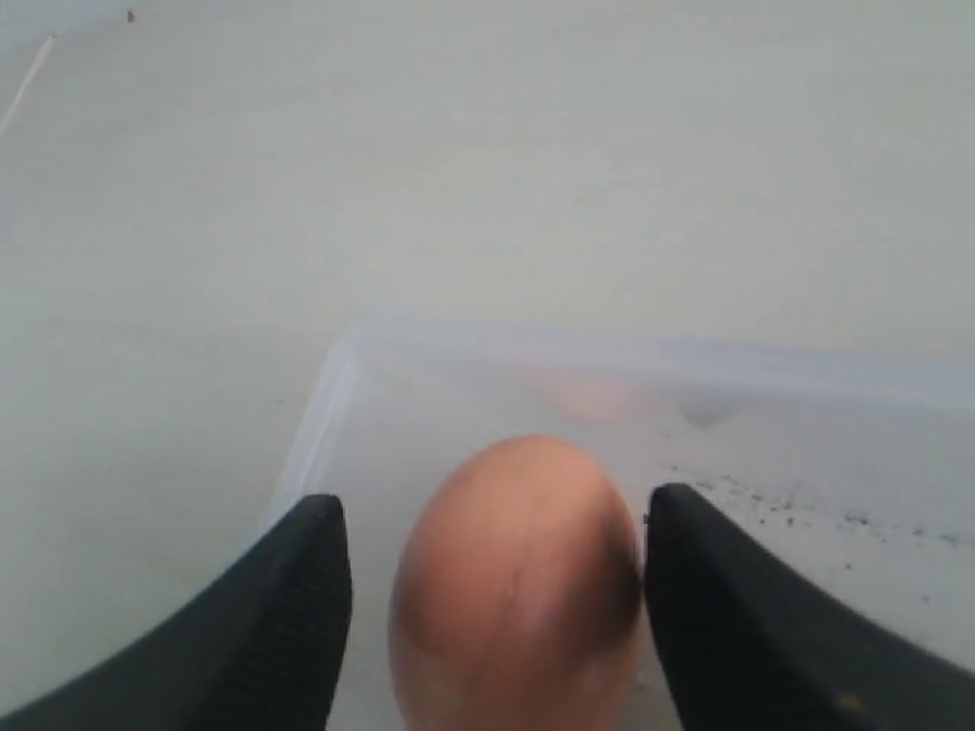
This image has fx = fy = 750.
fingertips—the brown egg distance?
1.6cm.

